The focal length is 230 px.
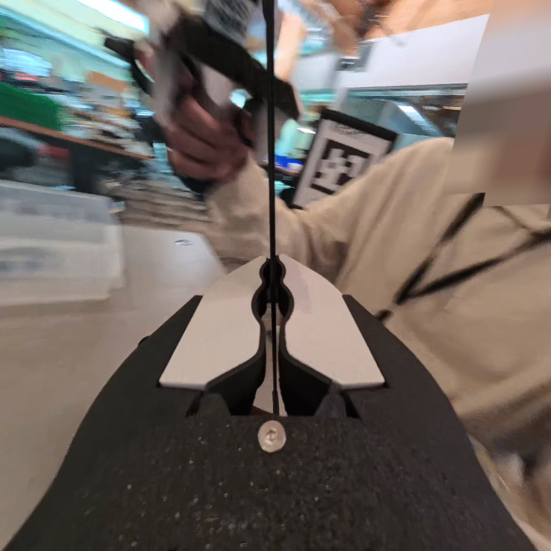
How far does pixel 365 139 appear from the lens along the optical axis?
2.212ft

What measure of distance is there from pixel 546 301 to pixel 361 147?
589mm

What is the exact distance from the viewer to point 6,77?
234.5cm

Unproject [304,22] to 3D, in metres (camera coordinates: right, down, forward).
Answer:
(0.398, -3.495, 3.190)

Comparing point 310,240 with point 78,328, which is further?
point 310,240

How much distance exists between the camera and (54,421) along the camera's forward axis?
0.216m

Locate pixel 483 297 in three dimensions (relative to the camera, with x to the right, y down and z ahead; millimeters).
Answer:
(277, 29, 308)

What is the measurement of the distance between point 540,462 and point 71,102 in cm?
334.6

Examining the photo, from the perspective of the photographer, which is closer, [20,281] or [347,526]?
[347,526]

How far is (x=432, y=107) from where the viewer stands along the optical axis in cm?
356.3

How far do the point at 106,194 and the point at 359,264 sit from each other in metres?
3.054

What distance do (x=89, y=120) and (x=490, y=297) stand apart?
117.92 inches

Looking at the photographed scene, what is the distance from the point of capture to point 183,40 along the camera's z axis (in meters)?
0.125

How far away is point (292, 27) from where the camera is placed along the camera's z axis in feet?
10.921

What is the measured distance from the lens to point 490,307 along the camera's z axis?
301mm

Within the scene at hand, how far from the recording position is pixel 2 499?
169mm

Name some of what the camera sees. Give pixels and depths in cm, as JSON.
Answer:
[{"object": "thin flat black plate", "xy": [270, 178], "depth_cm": 11.2}]

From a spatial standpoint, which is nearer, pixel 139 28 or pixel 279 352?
pixel 279 352
